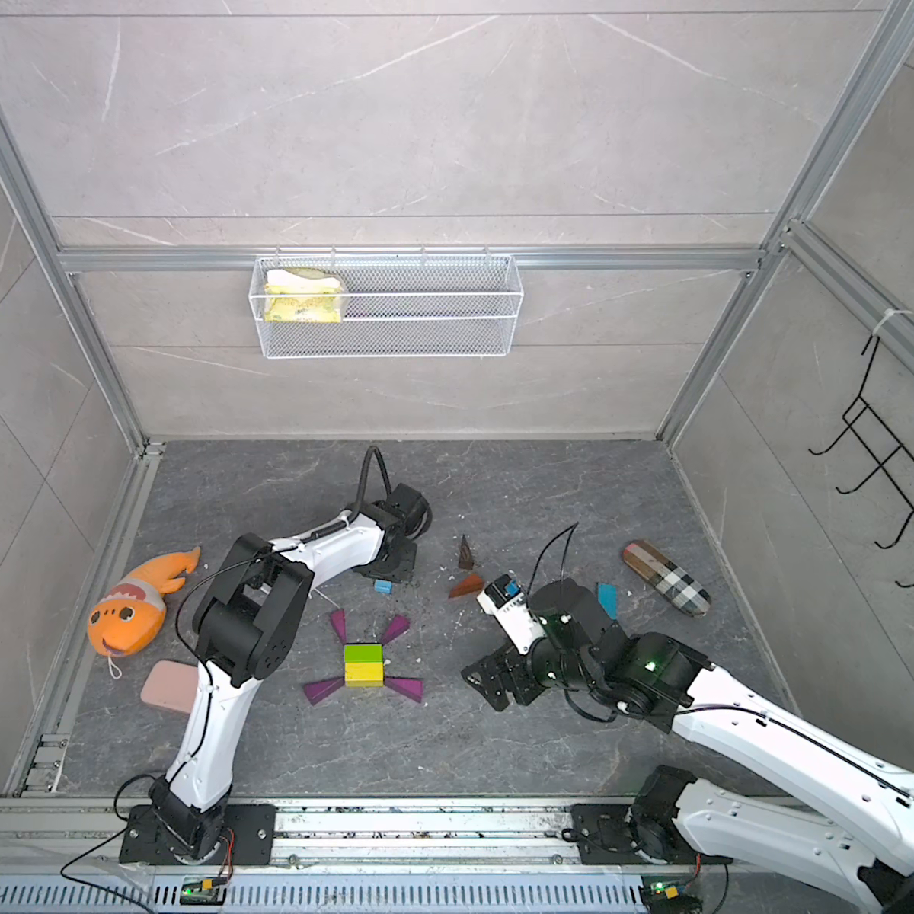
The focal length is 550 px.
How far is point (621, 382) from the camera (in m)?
1.161
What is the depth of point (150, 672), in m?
0.875
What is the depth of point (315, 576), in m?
0.571
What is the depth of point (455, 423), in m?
1.245
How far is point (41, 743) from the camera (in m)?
0.855
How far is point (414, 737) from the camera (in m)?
0.836
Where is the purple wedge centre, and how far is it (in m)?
(413, 688), 0.865 m
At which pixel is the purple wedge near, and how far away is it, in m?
(317, 691), 0.858 m
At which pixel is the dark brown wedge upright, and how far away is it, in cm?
(466, 560), 100.4 cm
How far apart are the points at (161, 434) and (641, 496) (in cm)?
104.4
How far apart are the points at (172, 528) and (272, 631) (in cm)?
61.5
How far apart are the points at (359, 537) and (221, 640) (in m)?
0.209
